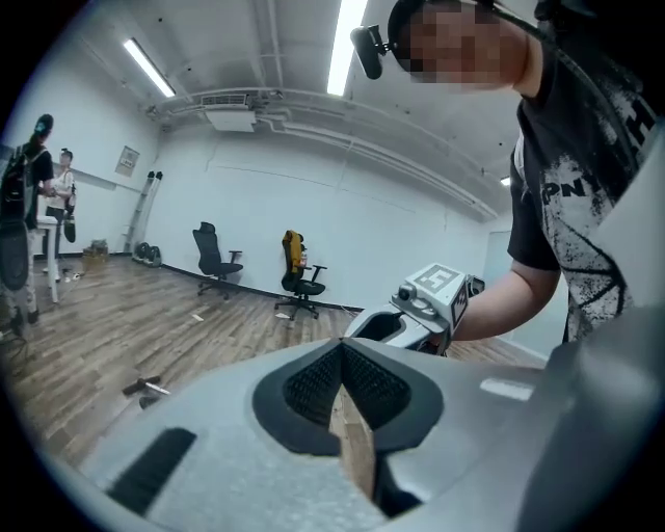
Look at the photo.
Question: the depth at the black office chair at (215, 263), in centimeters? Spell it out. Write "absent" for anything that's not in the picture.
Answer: two hundred twenty centimetres

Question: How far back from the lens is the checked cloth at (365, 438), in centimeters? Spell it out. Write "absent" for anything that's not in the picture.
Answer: absent

